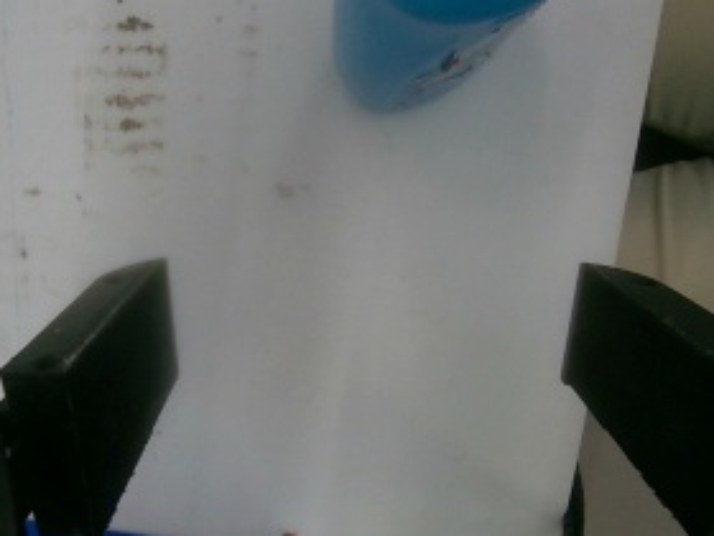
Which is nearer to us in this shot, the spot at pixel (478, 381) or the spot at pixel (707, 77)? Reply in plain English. The spot at pixel (478, 381).
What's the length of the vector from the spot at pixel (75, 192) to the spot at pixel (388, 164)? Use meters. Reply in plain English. Roughly 0.15 m.
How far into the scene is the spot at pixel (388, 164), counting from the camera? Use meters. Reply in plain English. Somewhere near 0.27 m.
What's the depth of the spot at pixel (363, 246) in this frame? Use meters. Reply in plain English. Maybe 0.27 m.
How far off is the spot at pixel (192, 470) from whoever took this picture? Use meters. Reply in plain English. Approximately 0.29 m.
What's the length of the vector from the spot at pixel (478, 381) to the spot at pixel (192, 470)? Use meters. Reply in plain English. I get 0.16 m.
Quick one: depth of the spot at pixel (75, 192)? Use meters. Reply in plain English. Approximately 0.26 m.
